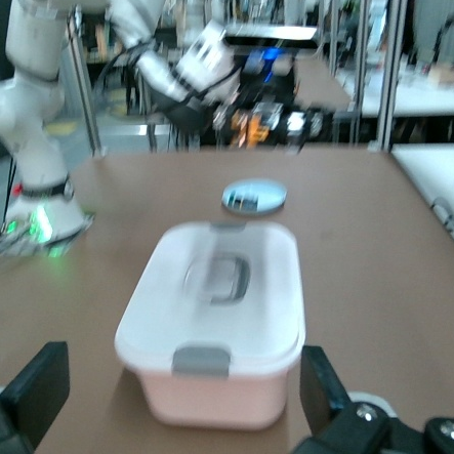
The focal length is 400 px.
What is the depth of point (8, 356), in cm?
68.4
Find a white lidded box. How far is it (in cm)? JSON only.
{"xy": [218, 315], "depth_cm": 51.5}
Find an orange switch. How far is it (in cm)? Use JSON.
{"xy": [254, 126], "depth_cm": 50.2}
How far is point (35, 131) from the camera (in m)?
0.908
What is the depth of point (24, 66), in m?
0.835
